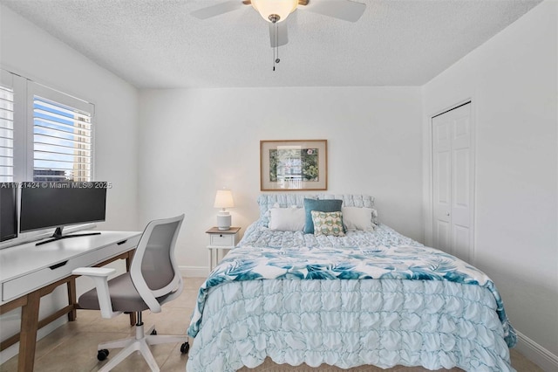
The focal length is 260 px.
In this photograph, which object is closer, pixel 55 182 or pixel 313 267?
pixel 313 267

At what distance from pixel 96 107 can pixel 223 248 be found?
86.6 inches

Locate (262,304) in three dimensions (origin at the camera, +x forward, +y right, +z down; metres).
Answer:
(1.44, -0.09, 0.66)

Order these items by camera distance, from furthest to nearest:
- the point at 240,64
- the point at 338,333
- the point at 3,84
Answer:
the point at 240,64 → the point at 3,84 → the point at 338,333

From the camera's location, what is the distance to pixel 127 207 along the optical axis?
3.43 meters

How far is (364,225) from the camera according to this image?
9.69 feet

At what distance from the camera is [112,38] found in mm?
2375

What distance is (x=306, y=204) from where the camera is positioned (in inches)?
119

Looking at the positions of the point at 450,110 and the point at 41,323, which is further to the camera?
the point at 450,110

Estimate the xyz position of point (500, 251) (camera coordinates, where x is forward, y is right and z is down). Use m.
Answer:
(2.28, 1.97, 0.58)

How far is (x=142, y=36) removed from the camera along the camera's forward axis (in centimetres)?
232

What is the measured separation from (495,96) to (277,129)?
2.37m

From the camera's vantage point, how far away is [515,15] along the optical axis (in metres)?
2.06

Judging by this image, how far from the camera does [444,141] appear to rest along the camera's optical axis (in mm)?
3135

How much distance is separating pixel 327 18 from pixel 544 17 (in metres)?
1.59

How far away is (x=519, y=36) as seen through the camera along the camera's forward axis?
2100 mm

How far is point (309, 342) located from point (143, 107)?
3.66 m

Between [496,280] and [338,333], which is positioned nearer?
[338,333]

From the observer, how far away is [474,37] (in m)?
2.36

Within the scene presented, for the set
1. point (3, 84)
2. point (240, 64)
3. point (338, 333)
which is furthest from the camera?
point (240, 64)

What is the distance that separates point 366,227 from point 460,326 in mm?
1567

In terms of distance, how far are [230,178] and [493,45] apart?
3176 mm

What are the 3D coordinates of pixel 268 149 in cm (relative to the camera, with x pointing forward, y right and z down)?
(362, -14, -51)
